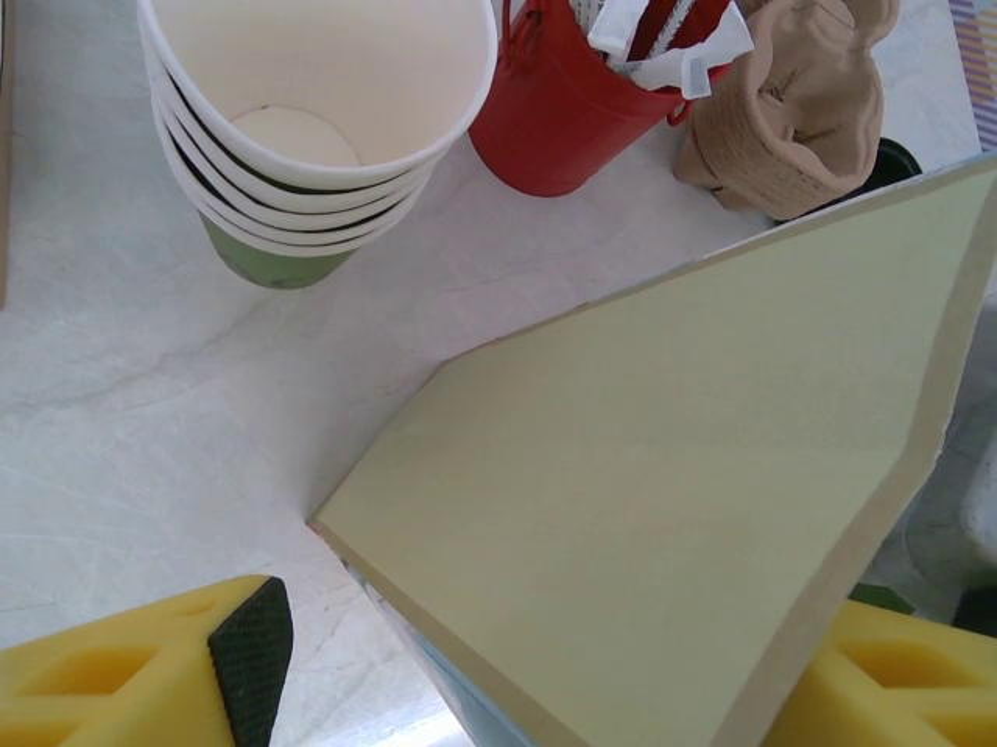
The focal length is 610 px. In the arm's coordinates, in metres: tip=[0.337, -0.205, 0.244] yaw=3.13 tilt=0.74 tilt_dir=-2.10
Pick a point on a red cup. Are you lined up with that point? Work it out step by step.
Red cup: pixel (558, 115)
Spot straight below the gripper: (310, 526)
Offset right in the picture ~ 0.101 m
Offset up in the picture ~ 0.192 m
Picture right, in the arm's axes = (cos(yaw), sin(yaw)) = (cos(3.13), sin(3.13)) = (-1.000, 0.012)
Picture up, in the arm's axes = (-sin(yaw), cos(yaw)) = (-0.012, -1.000)
Move = offset right * picture right + offset up * picture up = 0.101 * (-1.000, 0.012) + 0.192 * (-0.012, -1.000) = (-0.103, -0.191) m
Goal = tip + move = (0.337, -0.205) + (-0.103, -0.191) = (0.234, -0.396) m
Distance to move = sqrt((-0.103)**2 + (-0.191)**2) = 0.217 m
Lined up (within 0.02 m)? 0.217 >= 0.02, so no
